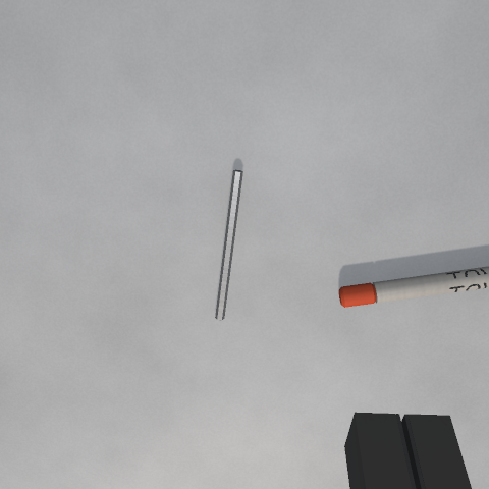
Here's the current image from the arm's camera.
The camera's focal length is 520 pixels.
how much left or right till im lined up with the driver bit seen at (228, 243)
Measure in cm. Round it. Left: 4 cm
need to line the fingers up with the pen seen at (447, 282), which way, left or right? Right
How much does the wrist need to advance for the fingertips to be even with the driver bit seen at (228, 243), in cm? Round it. 8 cm
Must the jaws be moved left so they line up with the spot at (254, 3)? Yes
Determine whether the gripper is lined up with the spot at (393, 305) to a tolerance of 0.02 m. No
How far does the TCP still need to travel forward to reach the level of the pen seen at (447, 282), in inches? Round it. 3 in
